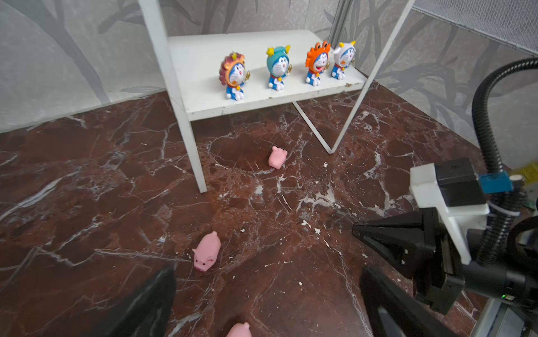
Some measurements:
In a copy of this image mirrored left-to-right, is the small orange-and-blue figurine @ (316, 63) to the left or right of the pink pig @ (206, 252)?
left
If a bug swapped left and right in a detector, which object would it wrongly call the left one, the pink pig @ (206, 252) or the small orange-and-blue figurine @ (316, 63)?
the small orange-and-blue figurine
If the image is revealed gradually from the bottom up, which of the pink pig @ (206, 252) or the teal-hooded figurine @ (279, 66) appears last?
the teal-hooded figurine
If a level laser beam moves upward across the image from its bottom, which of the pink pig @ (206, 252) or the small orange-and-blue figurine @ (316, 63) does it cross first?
the pink pig
